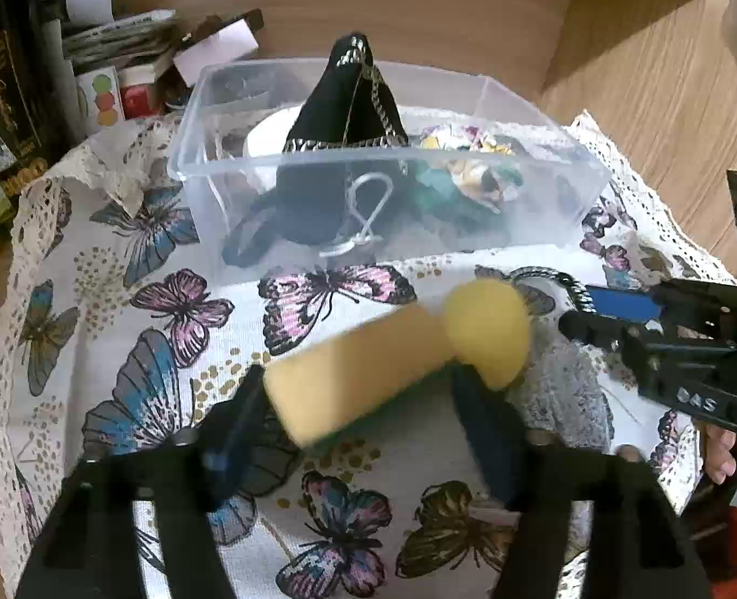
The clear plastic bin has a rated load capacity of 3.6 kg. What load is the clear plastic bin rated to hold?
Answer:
The clear plastic bin is rated to hold 3.6 kg.
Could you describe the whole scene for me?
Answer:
A clear plastic bin holding a black item with chain trim and some other things sits on a lace-edged cloth. In front of it are a yellow block, a yellow rounded object and a grey rough-textured object, with black gripper jaws in the foreground. Another black gripper-like device reaches in from the right, and papers and other clutter sit at the back left.
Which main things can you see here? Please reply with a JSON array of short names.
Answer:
["clear plastic bin", "black item with chain trim", "yellow and green block", "yellow rounded object", "grey rough-textured object", "patterned tablecloth", "black gripper jaws"]
What's the range from the camera to the point seen at (564, 385)? [mm] Digits only.
Answer:
120
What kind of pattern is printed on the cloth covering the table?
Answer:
The cloth is printed with colourful butterflies and clusters of gold-brown dots on a white background.
